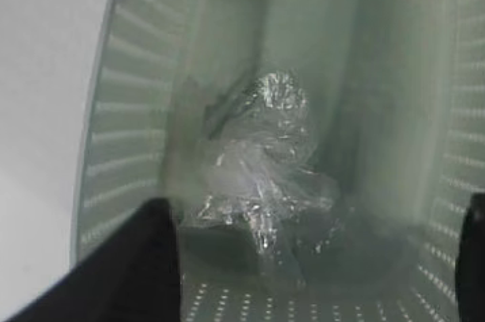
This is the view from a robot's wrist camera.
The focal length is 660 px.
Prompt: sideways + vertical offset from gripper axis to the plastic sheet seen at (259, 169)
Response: Left 2.1 cm / down 7.6 cm

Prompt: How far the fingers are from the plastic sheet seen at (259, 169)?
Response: Approx. 15.6 cm

